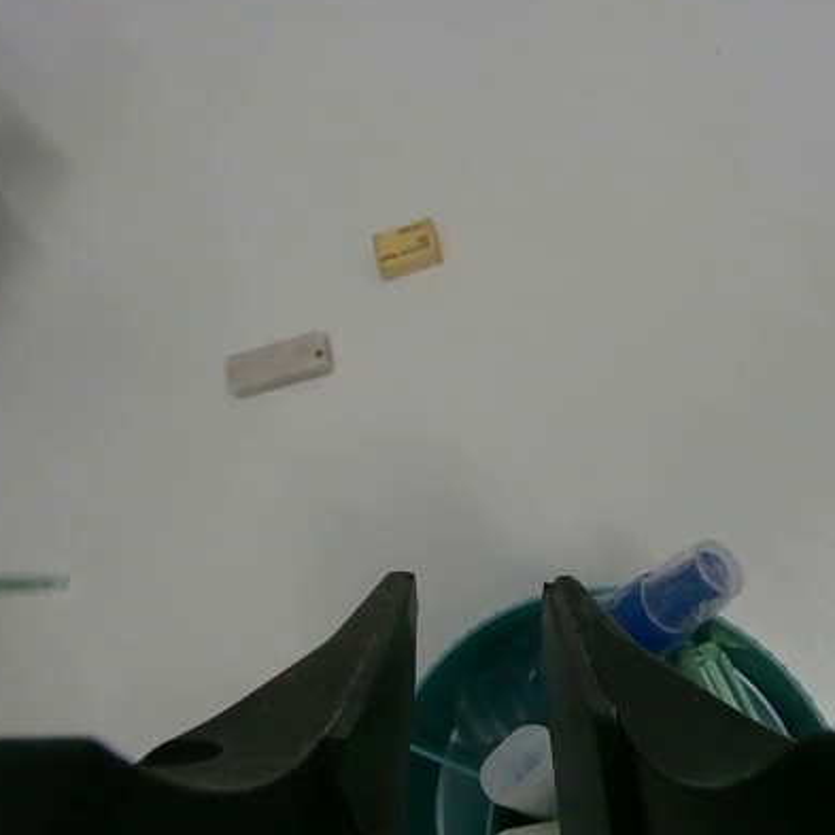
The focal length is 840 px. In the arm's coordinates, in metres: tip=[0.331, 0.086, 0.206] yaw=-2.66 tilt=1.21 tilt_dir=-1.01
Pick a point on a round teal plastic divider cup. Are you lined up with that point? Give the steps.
Round teal plastic divider cup: at (481, 687)
Spot straight below the gripper: (594, 696)
Offset right in the picture: about -0.034 m
Offset up in the picture: about -0.001 m
Picture right, in the arm's axes = (cos(yaw), sin(yaw)) = (cos(-2.66), sin(-2.66)) = (-0.886, -0.463)
Picture up, in the arm's axes = (-sin(yaw), cos(yaw)) = (0.463, -0.886)
Move = offset right * picture right + offset up * picture up = -0.034 * (-0.886, -0.463) + (-0.001) * (0.463, -0.886) = (0.030, 0.017) m
Goal = tip + move = (0.331, 0.086) + (0.030, 0.017) = (0.361, 0.103) m
Length of the move = sqrt(0.030^2 + 0.017^2) = 0.034 m
Lined up (within 0.02 m)? 0.034 >= 0.02, so no
